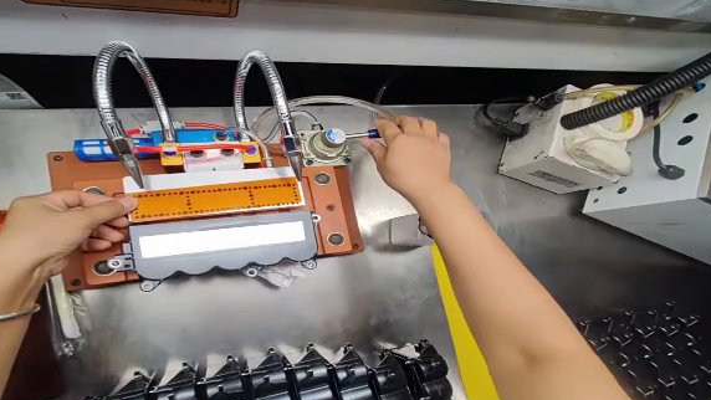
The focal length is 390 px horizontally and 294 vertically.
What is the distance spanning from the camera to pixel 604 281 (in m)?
0.71

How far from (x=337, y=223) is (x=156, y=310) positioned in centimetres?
25.9

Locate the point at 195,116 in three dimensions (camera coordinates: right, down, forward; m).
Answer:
(-0.213, -0.144, 0.518)

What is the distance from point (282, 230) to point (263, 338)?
0.751 feet

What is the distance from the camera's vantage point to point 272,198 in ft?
1.32

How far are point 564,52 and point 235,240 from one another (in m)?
0.54

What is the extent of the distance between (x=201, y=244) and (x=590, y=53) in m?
0.62

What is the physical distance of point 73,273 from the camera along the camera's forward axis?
0.39 meters

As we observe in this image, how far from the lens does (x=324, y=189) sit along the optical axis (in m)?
0.45

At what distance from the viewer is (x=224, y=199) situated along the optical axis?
38.3 centimetres

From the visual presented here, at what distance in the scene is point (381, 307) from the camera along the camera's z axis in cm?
52.5

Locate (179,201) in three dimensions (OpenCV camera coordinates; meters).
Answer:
(-0.170, 0.003, 0.370)

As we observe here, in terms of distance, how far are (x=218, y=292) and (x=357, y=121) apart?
0.37m

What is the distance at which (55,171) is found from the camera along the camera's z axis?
0.41 metres

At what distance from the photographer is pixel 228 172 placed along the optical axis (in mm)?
403

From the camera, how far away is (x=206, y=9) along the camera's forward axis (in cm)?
32.0

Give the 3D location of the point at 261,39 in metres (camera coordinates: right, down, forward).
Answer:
(-0.090, -0.199, 0.381)
